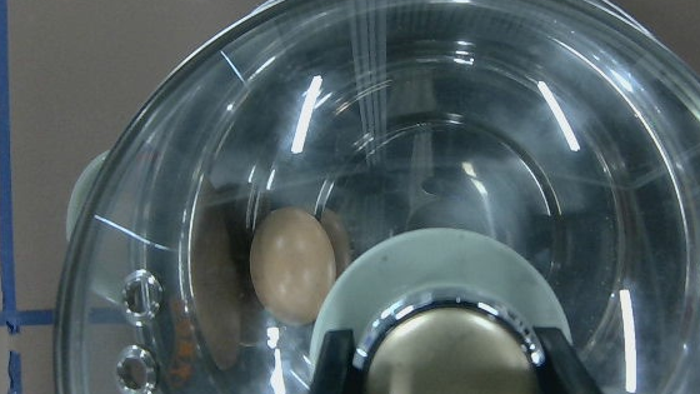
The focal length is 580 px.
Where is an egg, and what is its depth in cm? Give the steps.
Position in the image: (291, 257)
Edges: (293, 208), (293, 323)
Size in pixels = 323 - 208 = 115 px
Actual size ≈ 5.6 cm
Depth = focal length · actual size / size in pixels = 580 · 5.6 / 115 = 28.2 cm
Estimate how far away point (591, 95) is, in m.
0.24
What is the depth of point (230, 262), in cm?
26.6
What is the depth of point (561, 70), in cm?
23.4
